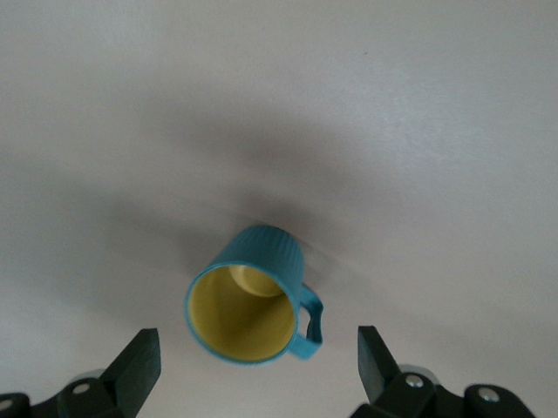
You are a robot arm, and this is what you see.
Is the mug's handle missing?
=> No, it has a handle.
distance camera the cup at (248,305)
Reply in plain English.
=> Seen from the camera, the cup at (248,305) lies at a depth of 314mm.
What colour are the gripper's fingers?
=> Black.
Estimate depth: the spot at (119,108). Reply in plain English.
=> Measured from the camera, the spot at (119,108) is 314mm away.
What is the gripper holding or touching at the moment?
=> The gripper doesn't appear to be holding or touching anything.
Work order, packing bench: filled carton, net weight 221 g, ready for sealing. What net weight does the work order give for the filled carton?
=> 221 g.
